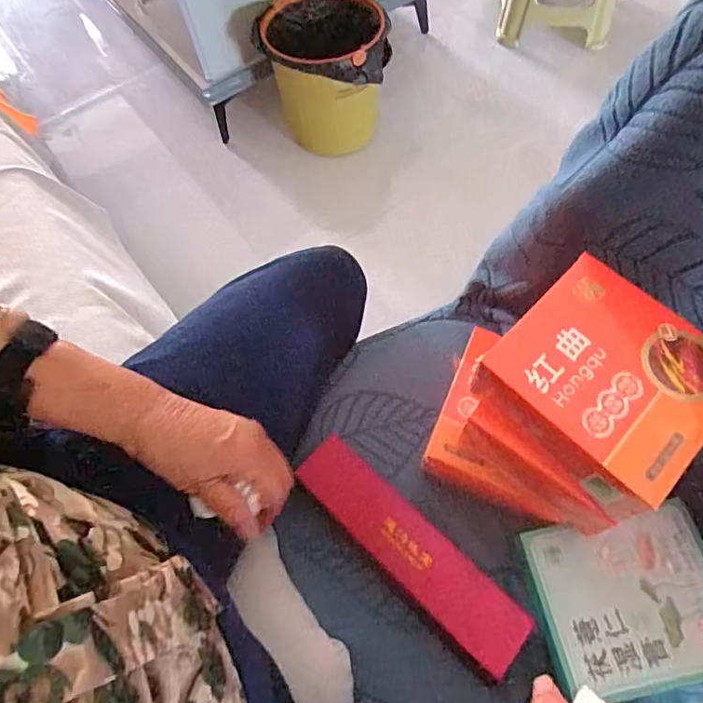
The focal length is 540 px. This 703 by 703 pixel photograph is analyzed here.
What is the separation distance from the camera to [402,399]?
56.0 centimetres

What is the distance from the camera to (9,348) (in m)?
0.37

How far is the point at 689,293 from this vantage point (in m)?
0.40

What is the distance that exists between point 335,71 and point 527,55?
72.1 cm

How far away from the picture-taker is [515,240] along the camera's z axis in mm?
503

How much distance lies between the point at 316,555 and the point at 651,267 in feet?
1.22

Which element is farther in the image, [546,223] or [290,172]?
[290,172]

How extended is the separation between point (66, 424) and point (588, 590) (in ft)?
1.32

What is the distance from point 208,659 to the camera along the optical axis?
0.33 m

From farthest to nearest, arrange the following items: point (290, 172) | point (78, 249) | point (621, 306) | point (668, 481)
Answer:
point (290, 172) → point (78, 249) → point (621, 306) → point (668, 481)

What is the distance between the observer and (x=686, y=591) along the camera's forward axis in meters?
0.43

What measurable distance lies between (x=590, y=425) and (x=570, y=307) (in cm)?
8.1

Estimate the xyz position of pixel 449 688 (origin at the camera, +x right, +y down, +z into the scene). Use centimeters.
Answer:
(7.7, 25.7, 46.2)

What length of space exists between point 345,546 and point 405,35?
144.6cm

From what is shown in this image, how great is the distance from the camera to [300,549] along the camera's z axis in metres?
0.51

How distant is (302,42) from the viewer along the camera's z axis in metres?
1.15

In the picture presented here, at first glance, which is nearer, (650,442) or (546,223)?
(650,442)

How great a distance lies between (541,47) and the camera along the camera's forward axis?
55.34 inches

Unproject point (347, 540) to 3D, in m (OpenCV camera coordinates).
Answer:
(-0.002, 0.161, 0.508)

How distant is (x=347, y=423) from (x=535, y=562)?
0.668ft

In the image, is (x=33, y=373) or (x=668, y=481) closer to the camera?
(x=668, y=481)

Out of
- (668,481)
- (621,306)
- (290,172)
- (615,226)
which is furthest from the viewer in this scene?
(290,172)

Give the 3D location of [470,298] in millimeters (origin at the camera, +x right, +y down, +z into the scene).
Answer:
(130, -62, 585)
